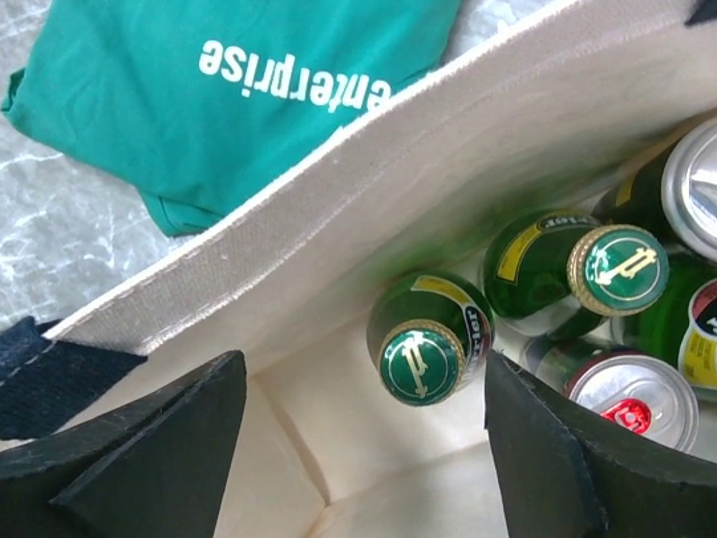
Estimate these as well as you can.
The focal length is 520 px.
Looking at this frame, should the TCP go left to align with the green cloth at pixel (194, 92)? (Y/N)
Y
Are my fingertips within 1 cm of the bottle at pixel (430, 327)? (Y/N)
N
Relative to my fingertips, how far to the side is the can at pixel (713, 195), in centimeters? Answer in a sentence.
The side-to-side move that centers the gripper on the can at pixel (713, 195) is 12.7 cm right.
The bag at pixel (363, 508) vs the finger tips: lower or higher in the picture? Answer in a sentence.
The bag at pixel (363, 508) is lower in the picture.
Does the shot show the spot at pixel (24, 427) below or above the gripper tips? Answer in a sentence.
In the shot, the spot at pixel (24, 427) is below the gripper tips.
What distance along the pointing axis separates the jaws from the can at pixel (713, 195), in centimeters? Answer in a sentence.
The forward distance from the fingertips along the tool axis to the can at pixel (713, 195) is 6.9 cm.
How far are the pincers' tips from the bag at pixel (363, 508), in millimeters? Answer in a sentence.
Measured from the fingertips, the bag at pixel (363, 508) is 210 mm away.
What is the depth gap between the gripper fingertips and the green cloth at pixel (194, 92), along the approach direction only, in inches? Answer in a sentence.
Measured along the approach axis, the fingertips are short of the green cloth at pixel (194, 92) by 8.5 in.
